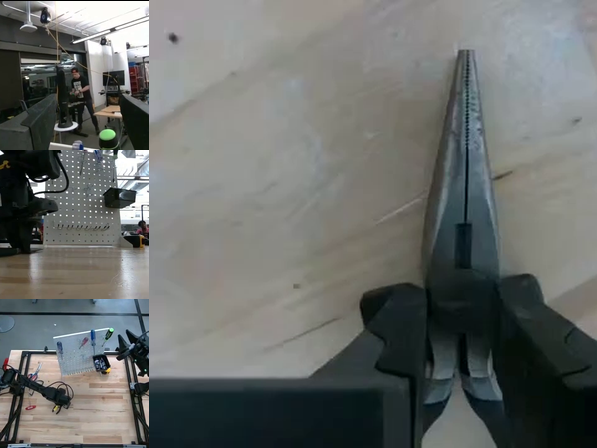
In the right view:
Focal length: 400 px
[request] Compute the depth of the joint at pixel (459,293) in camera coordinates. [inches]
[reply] 3.5
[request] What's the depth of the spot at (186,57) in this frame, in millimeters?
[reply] 76
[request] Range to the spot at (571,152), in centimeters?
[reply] 7.3
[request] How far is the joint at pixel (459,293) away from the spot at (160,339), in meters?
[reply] 0.065
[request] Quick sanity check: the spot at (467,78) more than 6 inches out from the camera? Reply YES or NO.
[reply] NO
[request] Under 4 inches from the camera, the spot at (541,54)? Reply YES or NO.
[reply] YES
